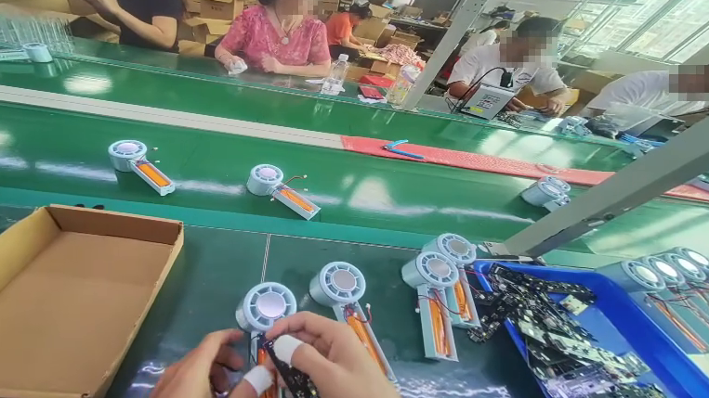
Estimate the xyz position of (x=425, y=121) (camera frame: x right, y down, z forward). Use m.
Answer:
(0.291, -0.430, 1.243)

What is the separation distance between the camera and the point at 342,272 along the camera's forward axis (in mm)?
408

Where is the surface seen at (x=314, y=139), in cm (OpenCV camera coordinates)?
(-10.2, -20.2, 73.6)

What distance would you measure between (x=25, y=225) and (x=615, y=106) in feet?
7.07

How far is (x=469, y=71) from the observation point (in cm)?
154.0

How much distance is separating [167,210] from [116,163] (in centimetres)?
15.9

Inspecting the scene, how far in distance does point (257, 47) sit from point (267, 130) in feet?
2.10

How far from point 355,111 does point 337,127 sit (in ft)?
0.46

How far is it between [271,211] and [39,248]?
12.81 inches

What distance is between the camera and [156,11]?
912 millimetres

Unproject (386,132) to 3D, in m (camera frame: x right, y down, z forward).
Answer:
(0.144, -0.402, 1.331)

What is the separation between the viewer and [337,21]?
2.46 m

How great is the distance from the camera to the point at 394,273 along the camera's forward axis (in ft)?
1.70

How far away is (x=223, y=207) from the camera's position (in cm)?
49.5

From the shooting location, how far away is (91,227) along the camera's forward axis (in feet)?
1.15

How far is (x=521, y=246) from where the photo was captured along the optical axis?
0.62 m

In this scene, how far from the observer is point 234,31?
0.93 m
